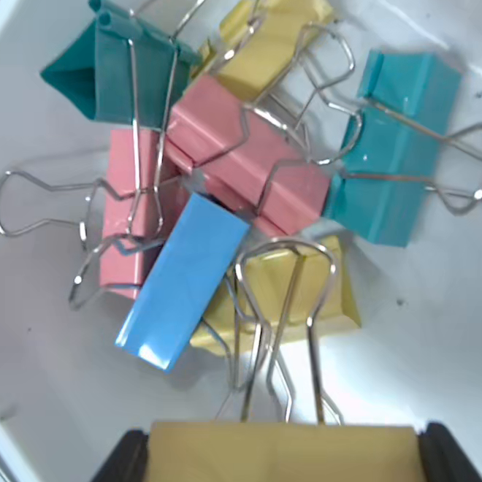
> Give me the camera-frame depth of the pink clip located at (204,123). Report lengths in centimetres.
~13.7 centimetres
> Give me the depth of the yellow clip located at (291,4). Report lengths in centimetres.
~14.7 centimetres
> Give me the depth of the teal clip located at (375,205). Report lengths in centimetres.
~13.8 centimetres
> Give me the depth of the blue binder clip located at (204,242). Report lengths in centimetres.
~14.7 centimetres
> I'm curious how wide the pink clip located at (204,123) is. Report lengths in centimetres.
~2.7 centimetres
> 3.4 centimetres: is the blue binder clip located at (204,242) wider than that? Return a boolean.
false
